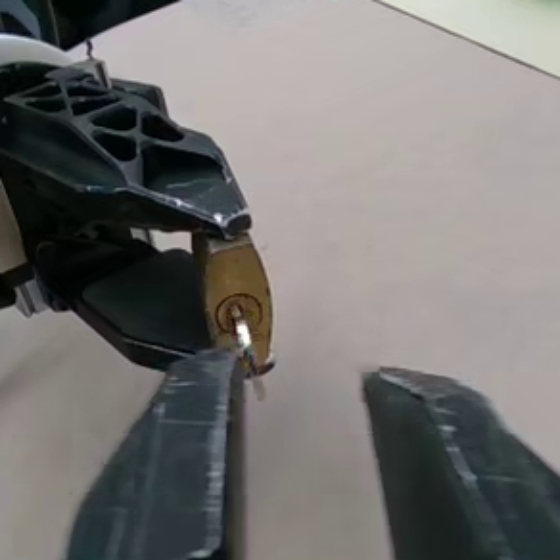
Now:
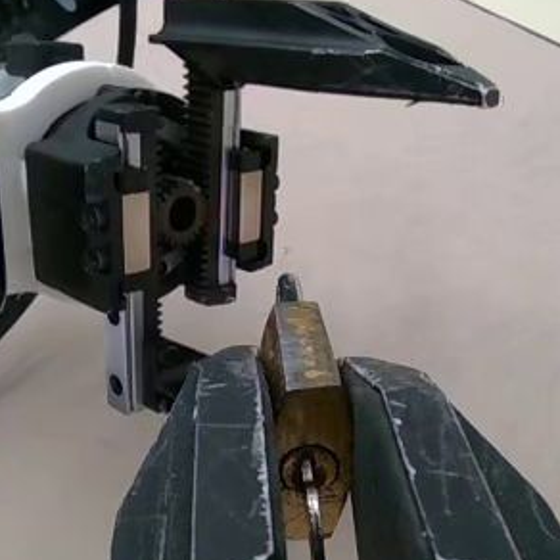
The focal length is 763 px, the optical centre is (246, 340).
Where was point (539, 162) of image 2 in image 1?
[498, 164]
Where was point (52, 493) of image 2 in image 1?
[36, 479]
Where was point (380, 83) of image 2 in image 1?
moved
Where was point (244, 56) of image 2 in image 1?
moved
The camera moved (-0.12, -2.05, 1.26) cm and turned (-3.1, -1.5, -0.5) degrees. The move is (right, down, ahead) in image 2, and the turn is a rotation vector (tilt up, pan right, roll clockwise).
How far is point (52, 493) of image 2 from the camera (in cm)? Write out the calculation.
In image 1: (36, 479)
Lens distortion: small
Without the rotation = (36, 479) rotated by (3.1, 1.5, 0.5) degrees = (58, 434)
Parallax in y = 434 - 493 = -59 px
Pixels from centre = 434 - 340 = 94 px
Depth = (focal length * move down - pixels from centre * move ahead) / parallax = (763 * (-2.05) - 94 * 1.26) / (-59) = (-1564.15 - 118.44) / (-59) = -1682.59 / (-59) = 28.5 cm
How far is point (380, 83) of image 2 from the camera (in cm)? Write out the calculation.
In image 1: it moved, so can't triangulate
Estimated depth ≈ 15.9 cm
